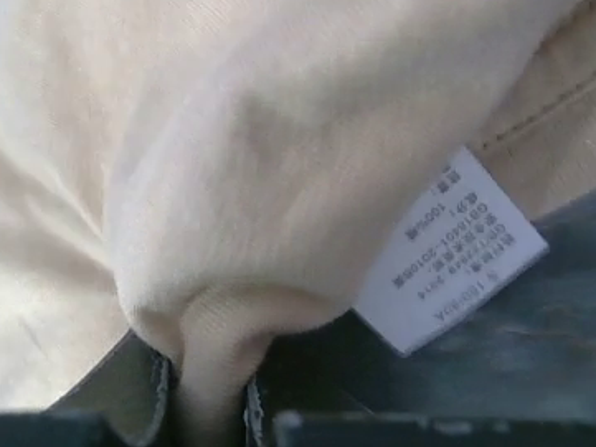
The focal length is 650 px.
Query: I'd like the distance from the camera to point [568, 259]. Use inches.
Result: ~4.4 inches
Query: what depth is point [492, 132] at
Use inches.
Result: ~4.6 inches
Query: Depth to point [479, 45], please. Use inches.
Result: ~3.8 inches
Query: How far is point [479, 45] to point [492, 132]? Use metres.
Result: ~0.023 metres
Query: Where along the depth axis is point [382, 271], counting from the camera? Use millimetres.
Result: ~127 millimetres
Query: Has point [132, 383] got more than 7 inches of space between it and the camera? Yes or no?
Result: no
